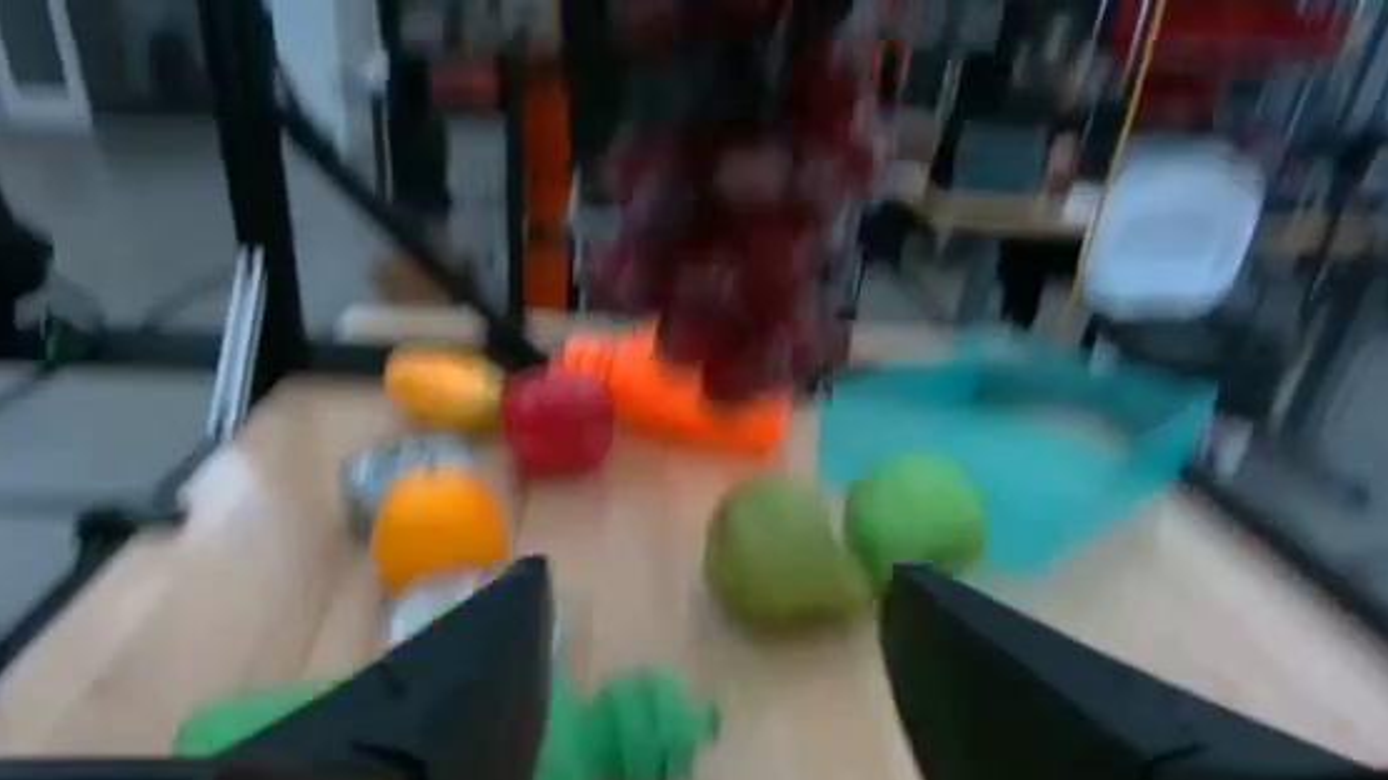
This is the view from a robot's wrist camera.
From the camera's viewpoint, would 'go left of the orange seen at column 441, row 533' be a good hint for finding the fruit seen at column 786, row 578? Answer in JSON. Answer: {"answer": "no"}
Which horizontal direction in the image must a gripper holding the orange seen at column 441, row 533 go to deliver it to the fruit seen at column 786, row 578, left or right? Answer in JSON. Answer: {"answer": "right"}
